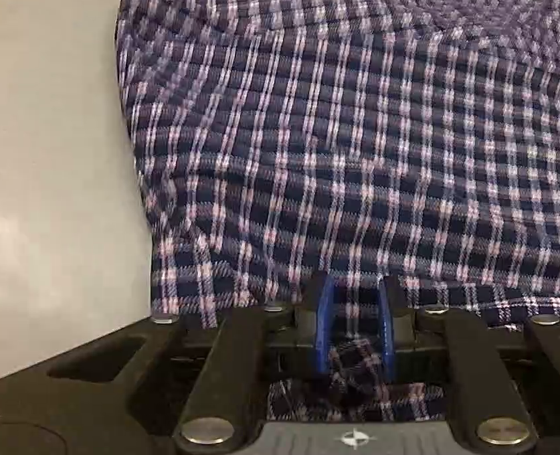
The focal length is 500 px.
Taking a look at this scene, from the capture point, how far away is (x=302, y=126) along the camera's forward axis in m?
0.212

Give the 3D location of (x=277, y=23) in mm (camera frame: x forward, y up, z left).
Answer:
(248, 105, 3)

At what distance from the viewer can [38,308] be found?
155 mm

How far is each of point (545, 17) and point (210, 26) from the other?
22.7 centimetres

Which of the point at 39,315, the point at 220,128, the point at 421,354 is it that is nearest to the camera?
the point at 421,354

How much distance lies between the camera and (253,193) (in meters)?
0.187

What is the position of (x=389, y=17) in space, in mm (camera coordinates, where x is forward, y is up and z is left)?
(252, 114, -57)

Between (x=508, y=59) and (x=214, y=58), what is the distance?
15.8 centimetres

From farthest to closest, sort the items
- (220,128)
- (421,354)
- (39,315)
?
(220,128)
(39,315)
(421,354)

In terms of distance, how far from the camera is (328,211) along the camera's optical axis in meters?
0.187

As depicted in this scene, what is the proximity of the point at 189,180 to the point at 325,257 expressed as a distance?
2.27 inches

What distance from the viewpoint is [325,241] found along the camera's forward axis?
0.187 metres

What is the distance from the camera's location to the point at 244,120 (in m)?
0.210

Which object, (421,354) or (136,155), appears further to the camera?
(136,155)

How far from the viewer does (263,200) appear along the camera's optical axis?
0.614 ft

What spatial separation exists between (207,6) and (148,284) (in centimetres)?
15.8

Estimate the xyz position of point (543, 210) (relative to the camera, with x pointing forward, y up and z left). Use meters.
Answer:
(0.202, 0.006, -0.116)

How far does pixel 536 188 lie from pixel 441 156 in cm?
4.8

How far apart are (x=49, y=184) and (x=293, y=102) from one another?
0.111 m

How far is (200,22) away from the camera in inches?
9.52

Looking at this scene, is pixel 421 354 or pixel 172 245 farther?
pixel 172 245

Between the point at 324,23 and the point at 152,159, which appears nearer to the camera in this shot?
the point at 152,159

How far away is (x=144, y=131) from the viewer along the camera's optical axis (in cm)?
19.6
